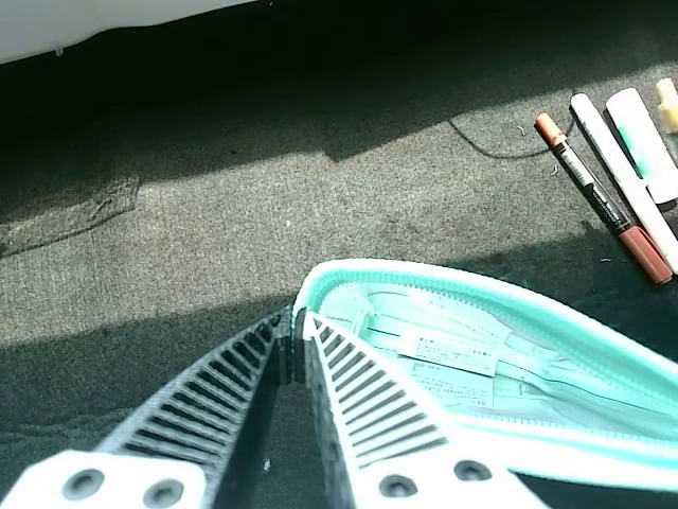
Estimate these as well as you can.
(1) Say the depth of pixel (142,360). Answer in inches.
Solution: 10.4 in or so.
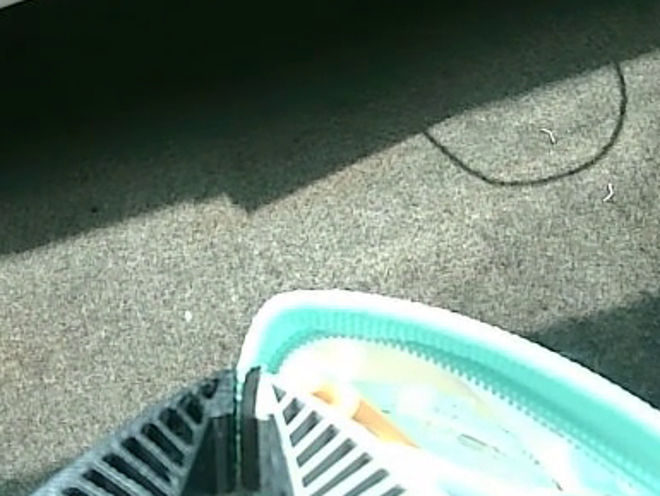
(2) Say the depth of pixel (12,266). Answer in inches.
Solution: 9.4 in or so.
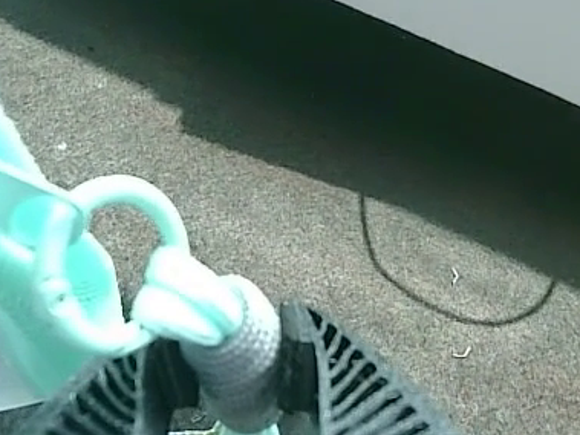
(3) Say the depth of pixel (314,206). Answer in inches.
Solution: 10.1 in or so.
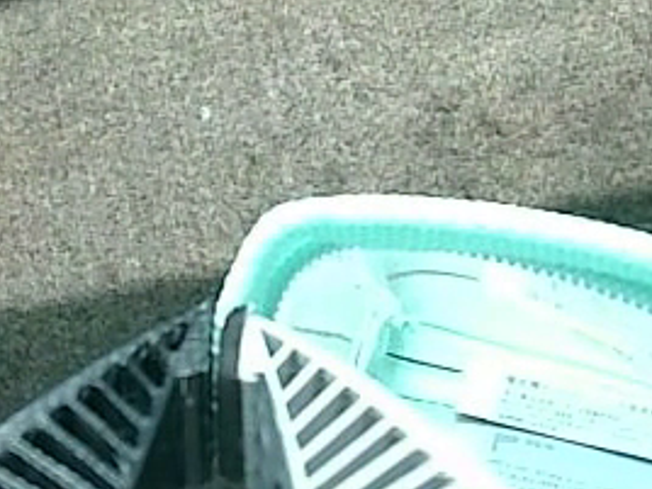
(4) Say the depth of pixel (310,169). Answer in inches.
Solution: 10.4 in or so.
